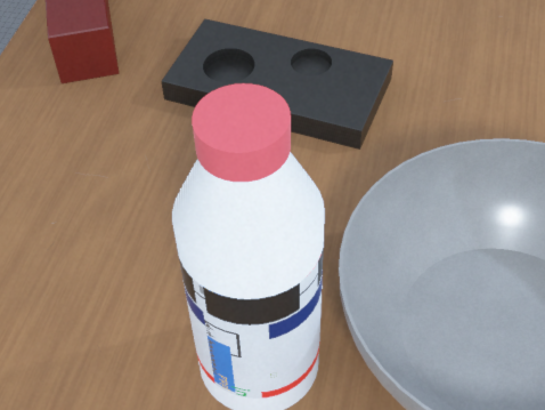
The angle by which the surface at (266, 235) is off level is 66°.
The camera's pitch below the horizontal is 50°.
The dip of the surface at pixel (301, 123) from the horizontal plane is 90°.
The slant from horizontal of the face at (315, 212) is 66°.
